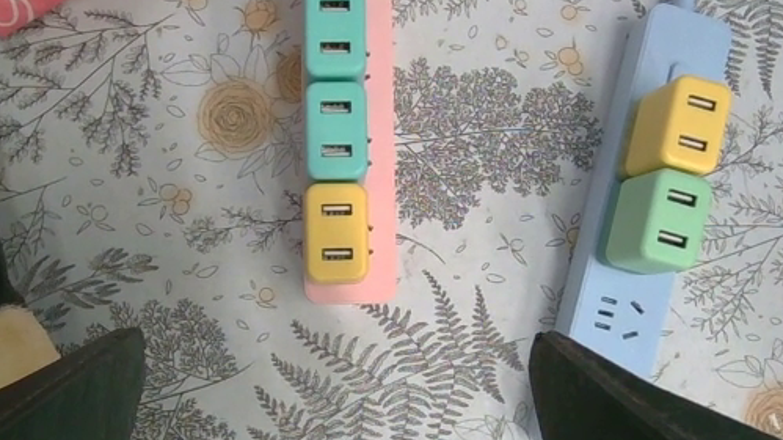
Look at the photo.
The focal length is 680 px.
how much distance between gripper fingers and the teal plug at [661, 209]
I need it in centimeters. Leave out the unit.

19

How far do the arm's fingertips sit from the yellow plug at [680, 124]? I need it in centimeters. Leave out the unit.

21

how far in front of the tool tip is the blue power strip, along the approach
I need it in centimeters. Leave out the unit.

11

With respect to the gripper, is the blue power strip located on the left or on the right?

right

